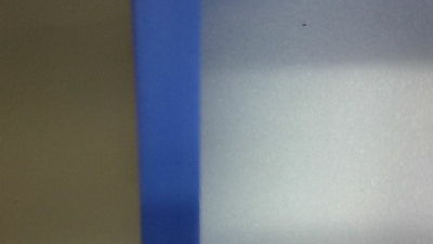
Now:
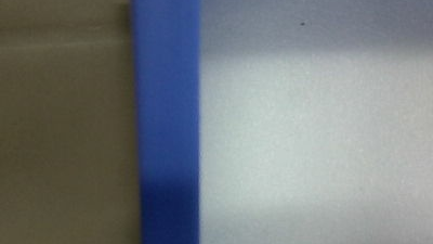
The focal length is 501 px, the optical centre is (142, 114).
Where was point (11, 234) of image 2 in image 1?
[17, 49]
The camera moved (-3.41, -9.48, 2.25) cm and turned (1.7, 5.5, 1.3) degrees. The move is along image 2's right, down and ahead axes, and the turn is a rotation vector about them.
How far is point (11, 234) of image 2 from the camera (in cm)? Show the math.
In image 1: (17, 49)
Lens distortion: small
Without the rotation = (17, 49) rotated by (-1.7, -5.5, -1.3) degrees = (-36, 66)
Parallax in y = 66 - 234 = -168 px
Pixels from centre = 66 - 114 = -48 px
Depth = (focal length * move down - pixels from centre * move ahead) / parallax = (501 * (-9.48) - (-48) * 2.25) / (-168) = (-4749.48 - (-108)) / (-168) = -4641.48 / (-168) = 27.6 cm
